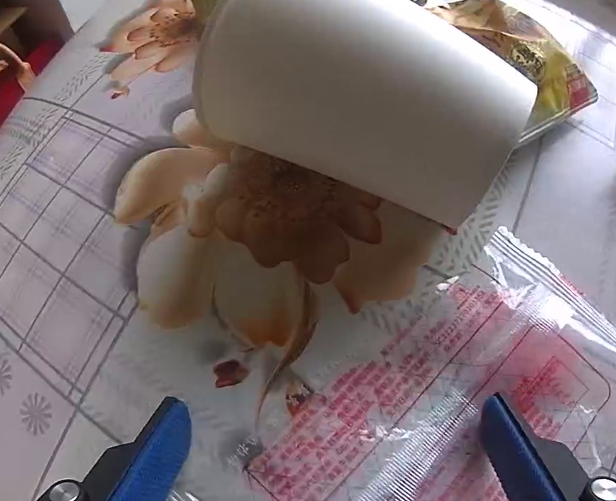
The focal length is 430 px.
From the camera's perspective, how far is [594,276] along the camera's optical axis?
0.412 ft

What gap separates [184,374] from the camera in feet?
0.398

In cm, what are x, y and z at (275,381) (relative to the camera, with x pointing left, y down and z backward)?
(1.0, 3.8, -11.9)

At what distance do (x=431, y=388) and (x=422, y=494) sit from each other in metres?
0.031

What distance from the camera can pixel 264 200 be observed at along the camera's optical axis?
0.479 feet

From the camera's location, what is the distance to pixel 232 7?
9.4 centimetres

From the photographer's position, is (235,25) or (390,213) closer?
(235,25)

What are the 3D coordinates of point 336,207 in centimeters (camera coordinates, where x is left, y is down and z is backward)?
(-1.0, -1.5, -14.3)

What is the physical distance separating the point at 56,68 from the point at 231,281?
18.5 cm

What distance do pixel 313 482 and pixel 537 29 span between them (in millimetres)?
197

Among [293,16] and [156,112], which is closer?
[293,16]

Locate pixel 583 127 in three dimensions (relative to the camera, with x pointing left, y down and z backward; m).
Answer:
(-0.123, -0.060, -0.158)

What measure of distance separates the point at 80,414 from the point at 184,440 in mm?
43

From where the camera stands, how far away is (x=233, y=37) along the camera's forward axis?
0.318 ft

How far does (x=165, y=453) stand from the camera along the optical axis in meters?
0.089

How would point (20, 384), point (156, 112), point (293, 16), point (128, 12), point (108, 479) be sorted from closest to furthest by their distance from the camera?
1. point (108, 479)
2. point (293, 16)
3. point (20, 384)
4. point (156, 112)
5. point (128, 12)

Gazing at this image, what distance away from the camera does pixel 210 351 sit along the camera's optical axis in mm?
124

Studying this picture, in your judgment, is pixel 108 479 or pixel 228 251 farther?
pixel 228 251

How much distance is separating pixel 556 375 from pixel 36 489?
0.176 m

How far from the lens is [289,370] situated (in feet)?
0.395

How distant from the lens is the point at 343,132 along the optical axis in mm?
110

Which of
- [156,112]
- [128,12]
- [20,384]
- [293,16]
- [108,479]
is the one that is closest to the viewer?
[108,479]

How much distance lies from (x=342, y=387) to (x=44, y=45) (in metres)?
0.844
